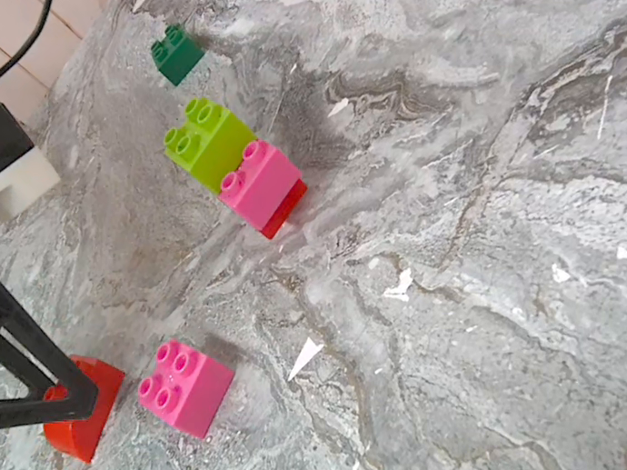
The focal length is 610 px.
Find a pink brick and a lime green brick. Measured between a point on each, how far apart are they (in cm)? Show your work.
Pink brick: at (185, 389), depth ≈ 27.3 cm
Lime green brick: at (209, 143), depth ≈ 27.7 cm
Difference in the image plane ≈ 10.4 cm
Depth difference = 27.7 - 27.3 = 0.4 cm
Straight-line distance = √(difference in the image plane² + depth difference²) = √(10.4² + 0.4²) = 10.4 cm
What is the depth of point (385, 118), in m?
0.299
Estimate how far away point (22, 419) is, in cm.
26.7
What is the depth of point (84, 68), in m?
0.642
